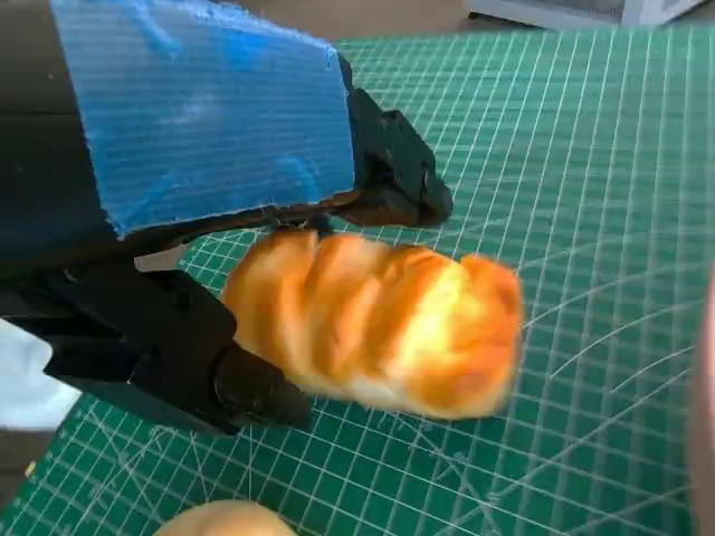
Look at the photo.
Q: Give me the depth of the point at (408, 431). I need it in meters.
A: 0.157 meters
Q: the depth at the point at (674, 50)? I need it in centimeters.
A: 22.9 centimeters
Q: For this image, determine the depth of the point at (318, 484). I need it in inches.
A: 6.1 inches
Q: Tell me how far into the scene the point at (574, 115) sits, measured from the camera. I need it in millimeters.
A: 223 millimeters
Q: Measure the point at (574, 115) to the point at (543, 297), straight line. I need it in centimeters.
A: 11.1 centimeters
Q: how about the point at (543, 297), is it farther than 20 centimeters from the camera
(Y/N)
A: N
